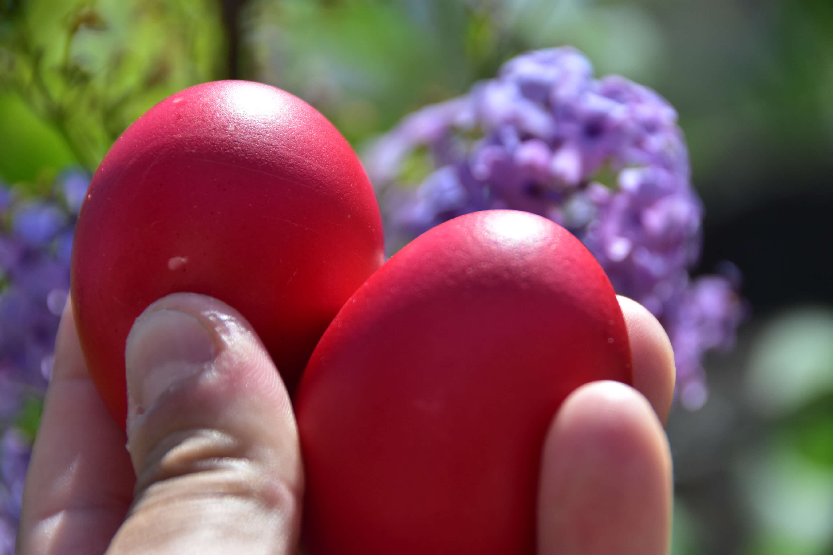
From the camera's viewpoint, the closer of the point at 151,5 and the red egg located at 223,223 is the red egg located at 223,223.
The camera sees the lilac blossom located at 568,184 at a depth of 0.192 m.
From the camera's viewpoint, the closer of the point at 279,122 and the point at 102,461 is the point at 279,122.
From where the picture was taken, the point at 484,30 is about 0.243 m away.
